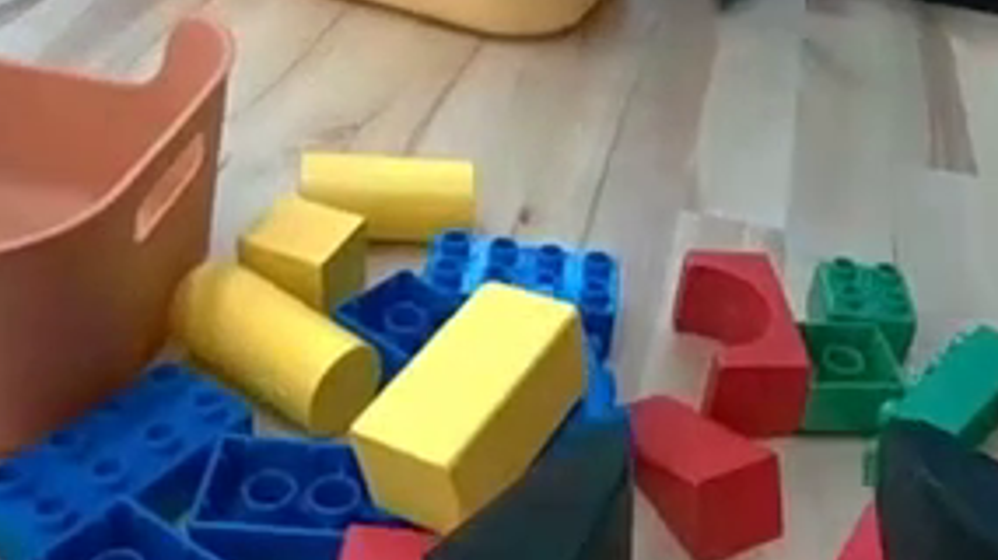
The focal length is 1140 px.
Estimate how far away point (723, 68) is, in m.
0.577
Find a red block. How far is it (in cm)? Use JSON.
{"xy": [733, 309], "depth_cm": 38.2}
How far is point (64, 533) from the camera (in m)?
0.263
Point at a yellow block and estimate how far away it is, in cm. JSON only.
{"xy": [453, 432], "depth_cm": 26.6}
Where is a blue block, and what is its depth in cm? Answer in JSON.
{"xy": [134, 446], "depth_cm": 29.3}
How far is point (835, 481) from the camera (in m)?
0.351
